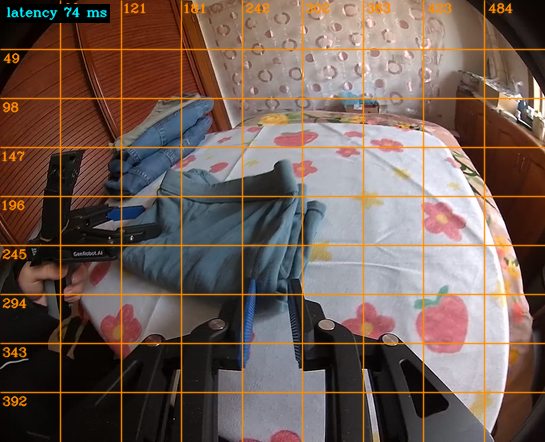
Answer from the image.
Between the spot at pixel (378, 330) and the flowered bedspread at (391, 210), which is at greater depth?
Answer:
the flowered bedspread at (391, 210)
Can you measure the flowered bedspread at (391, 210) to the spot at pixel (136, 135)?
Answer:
approximately 429 mm
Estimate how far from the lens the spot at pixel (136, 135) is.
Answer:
approximately 307 mm
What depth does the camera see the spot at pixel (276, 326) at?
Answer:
approximately 156 mm
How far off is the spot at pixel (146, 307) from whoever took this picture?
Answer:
approximately 185 mm
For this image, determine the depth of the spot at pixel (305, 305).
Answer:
approximately 91 mm
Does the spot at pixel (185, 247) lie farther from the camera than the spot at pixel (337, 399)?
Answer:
yep
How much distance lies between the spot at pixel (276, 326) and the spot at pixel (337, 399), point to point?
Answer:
approximately 118 mm
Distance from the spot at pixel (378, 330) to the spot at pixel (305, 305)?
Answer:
approximately 86 mm
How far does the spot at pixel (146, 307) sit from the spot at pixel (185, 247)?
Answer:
approximately 79 mm
